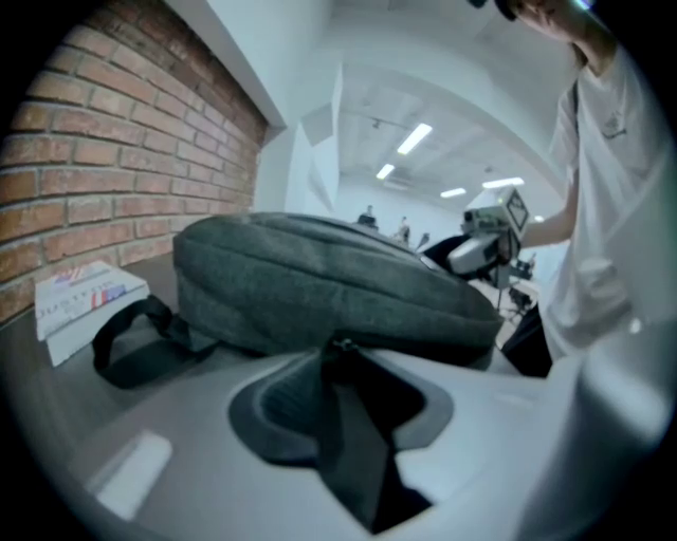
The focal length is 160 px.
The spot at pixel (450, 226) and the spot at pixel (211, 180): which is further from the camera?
The spot at pixel (450, 226).

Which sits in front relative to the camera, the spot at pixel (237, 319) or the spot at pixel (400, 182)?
The spot at pixel (237, 319).

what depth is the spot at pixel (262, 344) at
113 mm.

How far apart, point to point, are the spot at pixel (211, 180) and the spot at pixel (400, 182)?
4822 mm.

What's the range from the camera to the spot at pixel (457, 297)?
130 mm.

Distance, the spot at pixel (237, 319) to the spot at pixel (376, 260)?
123 mm.

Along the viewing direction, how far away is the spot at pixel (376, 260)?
131 mm.

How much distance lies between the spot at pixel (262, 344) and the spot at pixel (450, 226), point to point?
5688 mm.

